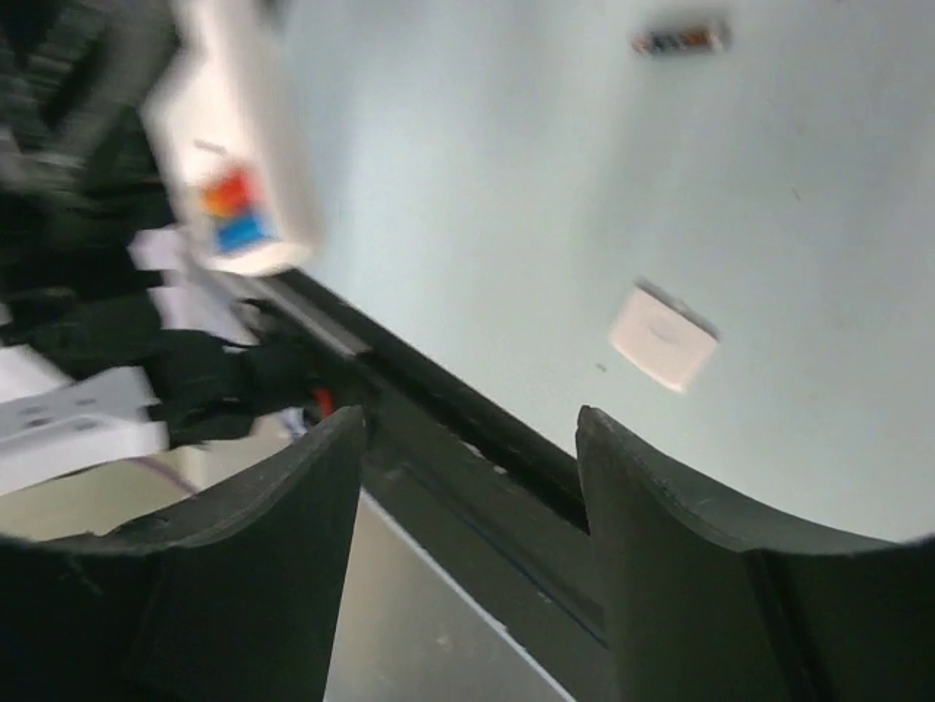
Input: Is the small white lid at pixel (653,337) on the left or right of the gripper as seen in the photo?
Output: The answer is right.
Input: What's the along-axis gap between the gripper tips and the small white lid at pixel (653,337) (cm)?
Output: Looks like 11.0 cm.
